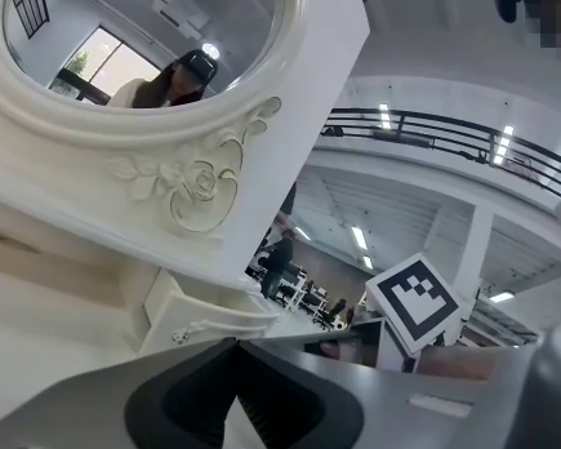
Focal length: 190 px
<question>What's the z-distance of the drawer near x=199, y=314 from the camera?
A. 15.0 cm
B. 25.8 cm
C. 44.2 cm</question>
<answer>A.</answer>
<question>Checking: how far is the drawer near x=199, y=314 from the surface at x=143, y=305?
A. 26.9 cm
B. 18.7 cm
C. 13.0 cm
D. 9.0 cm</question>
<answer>D.</answer>
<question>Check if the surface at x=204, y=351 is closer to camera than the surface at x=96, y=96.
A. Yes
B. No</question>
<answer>A.</answer>
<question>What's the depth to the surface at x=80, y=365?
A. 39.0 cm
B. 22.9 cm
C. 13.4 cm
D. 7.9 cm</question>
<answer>D.</answer>
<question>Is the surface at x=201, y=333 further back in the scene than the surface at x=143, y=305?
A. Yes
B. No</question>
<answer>B.</answer>
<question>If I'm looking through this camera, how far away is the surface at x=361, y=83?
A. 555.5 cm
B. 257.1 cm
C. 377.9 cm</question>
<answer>C.</answer>
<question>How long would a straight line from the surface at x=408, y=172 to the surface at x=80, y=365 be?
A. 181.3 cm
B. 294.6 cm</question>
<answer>B.</answer>
